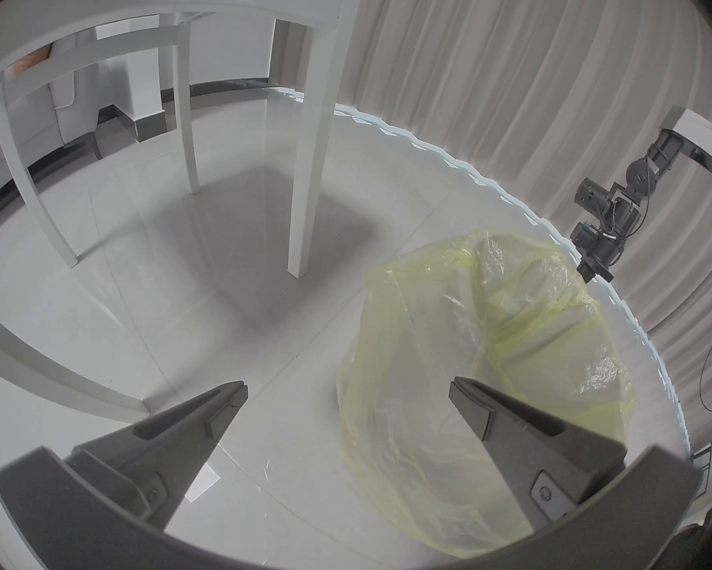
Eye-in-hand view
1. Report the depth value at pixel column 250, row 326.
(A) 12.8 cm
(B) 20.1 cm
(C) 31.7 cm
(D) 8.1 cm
C
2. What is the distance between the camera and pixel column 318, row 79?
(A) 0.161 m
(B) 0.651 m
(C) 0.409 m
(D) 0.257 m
A
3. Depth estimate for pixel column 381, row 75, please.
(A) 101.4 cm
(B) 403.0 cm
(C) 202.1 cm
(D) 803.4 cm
A
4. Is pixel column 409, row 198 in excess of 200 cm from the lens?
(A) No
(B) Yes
A
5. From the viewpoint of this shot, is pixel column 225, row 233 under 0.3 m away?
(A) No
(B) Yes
A
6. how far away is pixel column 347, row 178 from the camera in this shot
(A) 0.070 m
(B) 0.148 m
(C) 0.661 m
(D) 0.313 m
C
